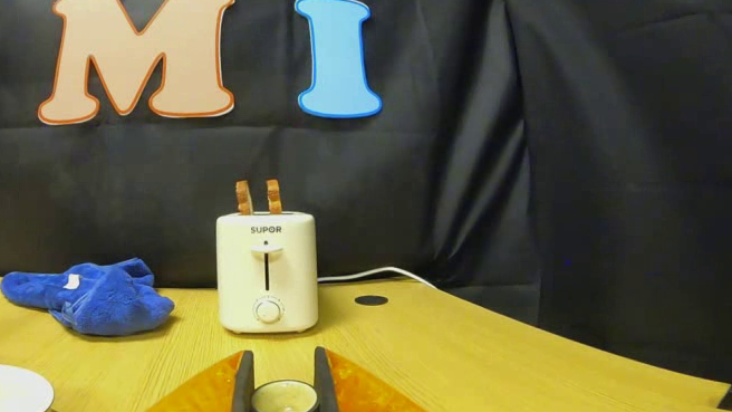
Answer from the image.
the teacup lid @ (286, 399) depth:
10.9 cm
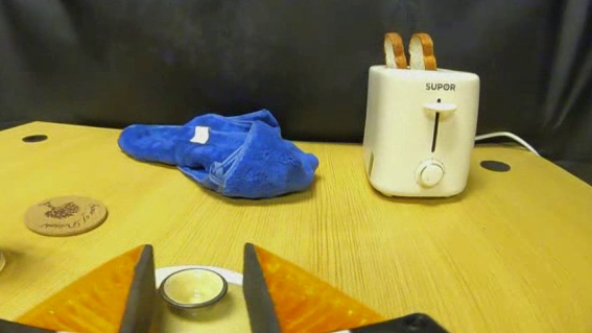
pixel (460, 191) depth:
41.8 cm
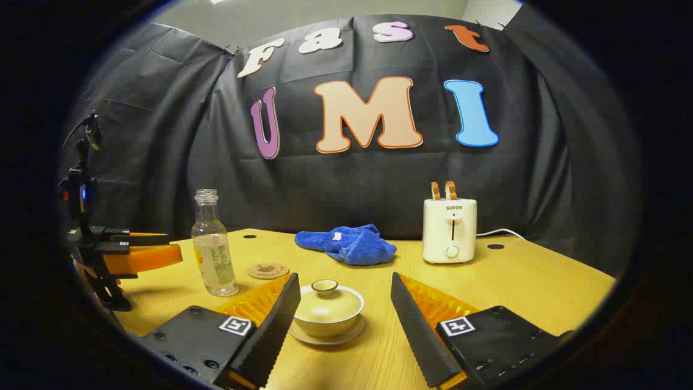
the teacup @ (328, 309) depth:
15.9 cm
